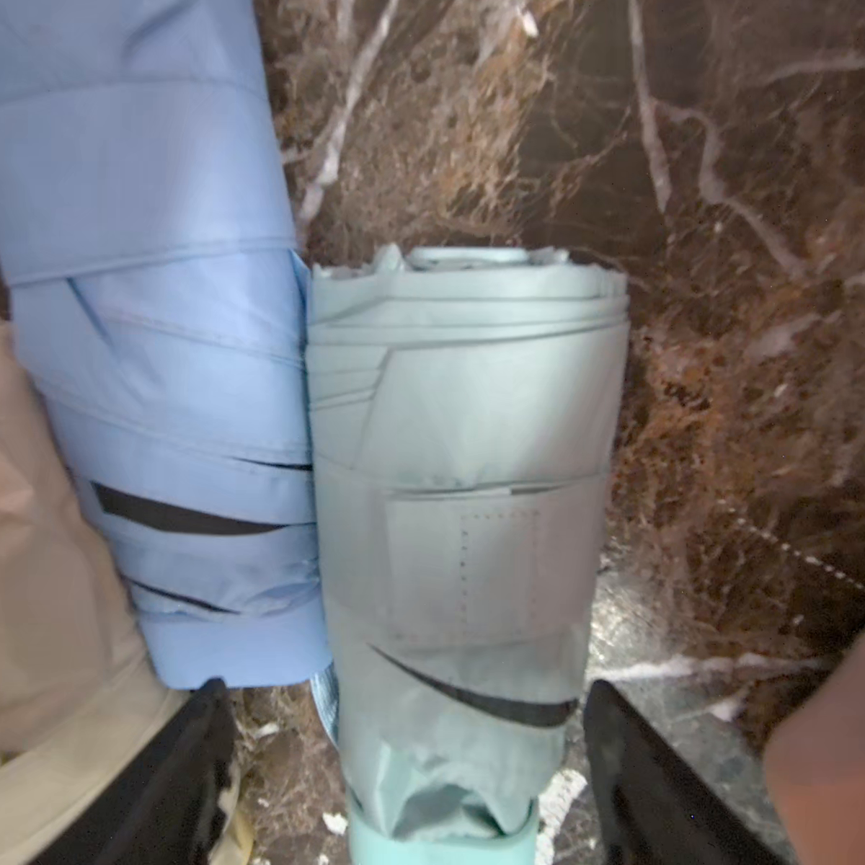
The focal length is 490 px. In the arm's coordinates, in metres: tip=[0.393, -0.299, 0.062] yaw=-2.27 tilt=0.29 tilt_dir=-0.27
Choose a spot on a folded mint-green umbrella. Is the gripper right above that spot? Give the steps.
Folded mint-green umbrella: at (462, 524)
Where the gripper would land: (410, 672)
Offset right in the image ≈ 0.011 m
Offset up in the image ≈ 0.034 m
Image right, in the arm's axes = (cos(yaw), sin(yaw)) = (cos(-2.27), sin(-2.27)) = (-0.644, -0.765)
Image up, in the arm's axes = (-sin(yaw), cos(yaw)) = (0.765, -0.644)
Move = offset right · image right + offset up · image up = 0.011 · (-0.644, -0.765) + 0.034 · (0.765, -0.644) = (0.019, -0.030) m
New position = tip + move = (0.393, -0.299) + (0.019, -0.030) = (0.412, -0.329) m
Length of the move = √(0.019² + (-0.030)²) = 0.036 m
Lined up (within 0.02 m)? 0.036 ≥ 0.02, so no
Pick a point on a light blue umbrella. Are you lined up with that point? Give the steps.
Light blue umbrella: at (163, 374)
Where the gripper would land: (410, 672)
Offset right in the image ≈ -0.049 m
Offset up in the image ≈ 0.060 m
Image right, in the arm's axes = (cos(yaw), sin(yaw)) = (cos(-2.27), sin(-2.27)) = (-0.644, -0.765)
Image up, in the arm's axes = (-sin(yaw), cos(yaw)) = (0.765, -0.644)
Move = offset right · image right + offset up · image up = -0.049 · (-0.644, -0.765) + 0.060 · (0.765, -0.644) = (0.077, -0.001) m
New position = tip + move = (0.393, -0.299) + (0.077, -0.001) = (0.470, -0.300) m
Length of the move = √(0.077² + (-0.001)²) = 0.077 m
Lined up (within 0.02 m)? 0.077 ≥ 0.02, so no
